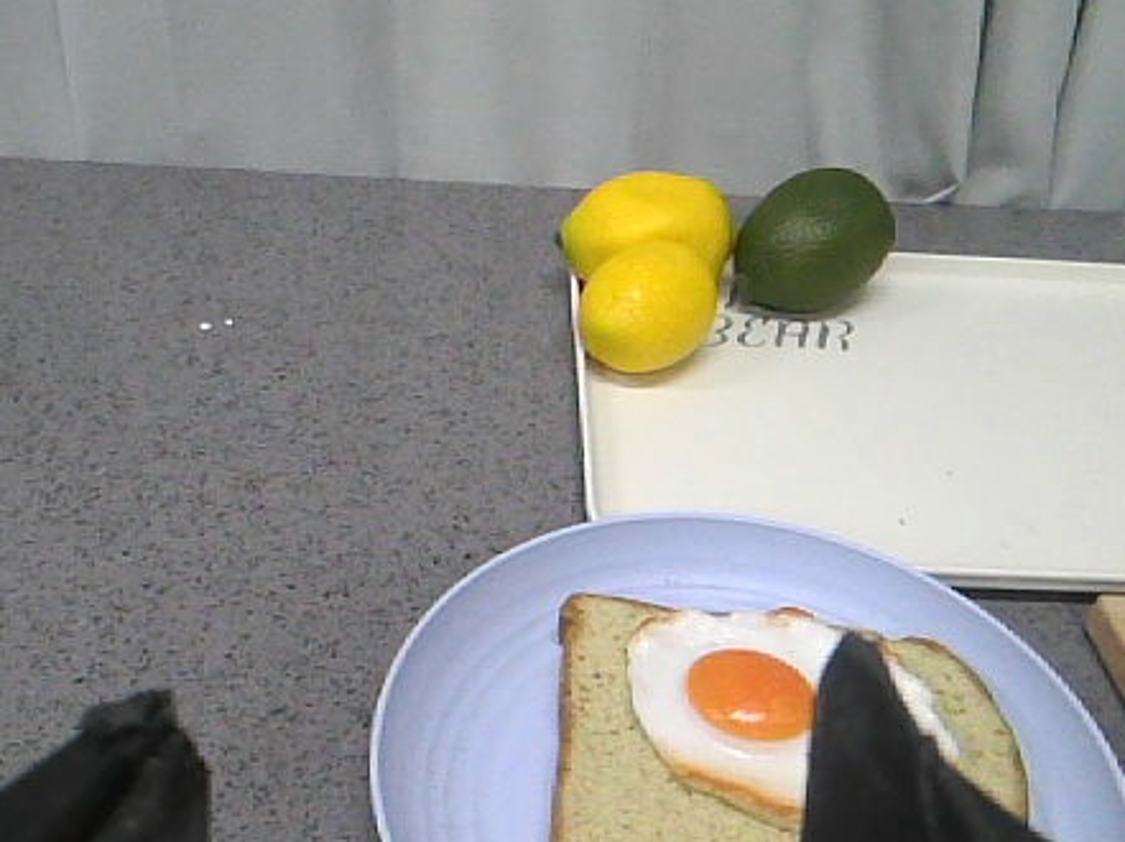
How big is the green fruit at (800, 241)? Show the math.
True span ≈ 7.6 cm
Edges: (738, 241), (894, 241)
Apparent span = 894 − 738 = 156 px
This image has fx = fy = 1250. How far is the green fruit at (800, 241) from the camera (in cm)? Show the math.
Distance = focal length × true span ÷ apparent span = 1250 × 7.6 ÷ 156 = 60.9 cm
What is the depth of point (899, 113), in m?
0.741
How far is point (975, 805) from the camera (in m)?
0.092
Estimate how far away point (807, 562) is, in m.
0.457
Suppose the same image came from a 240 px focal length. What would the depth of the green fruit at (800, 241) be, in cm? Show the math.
Distance = focal length × true span ÷ apparent span = 240 × 7.6 ÷ 156 = 11.7 cm
